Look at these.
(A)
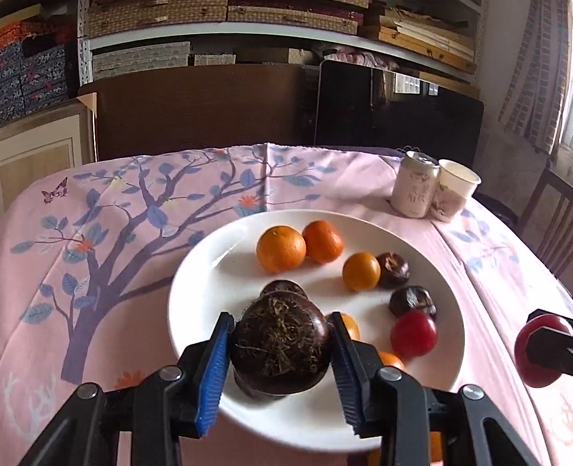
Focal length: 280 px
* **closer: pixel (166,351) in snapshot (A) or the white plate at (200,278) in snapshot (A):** pixel (166,351) in snapshot (A)
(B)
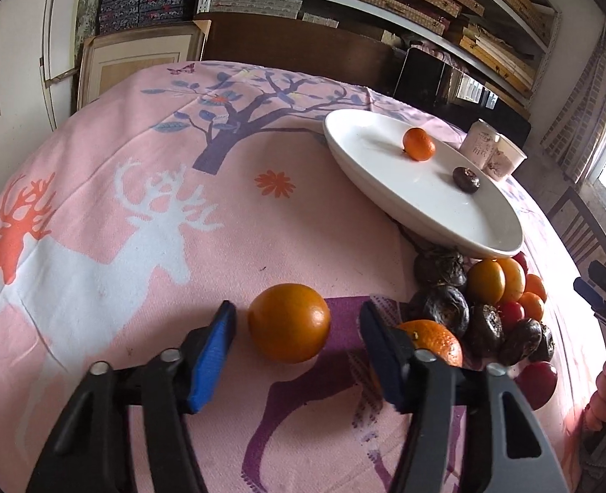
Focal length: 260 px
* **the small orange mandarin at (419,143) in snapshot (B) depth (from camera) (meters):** 0.280
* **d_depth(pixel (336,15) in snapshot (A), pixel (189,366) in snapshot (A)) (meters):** 0.843
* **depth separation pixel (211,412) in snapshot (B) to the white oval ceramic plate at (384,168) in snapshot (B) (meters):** 0.163
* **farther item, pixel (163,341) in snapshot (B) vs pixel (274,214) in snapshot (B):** pixel (274,214) in snapshot (B)
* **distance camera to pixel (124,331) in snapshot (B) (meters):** 0.101
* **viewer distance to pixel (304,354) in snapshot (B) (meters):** 0.103
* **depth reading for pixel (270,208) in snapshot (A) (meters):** 0.381
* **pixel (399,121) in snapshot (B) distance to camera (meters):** 0.325
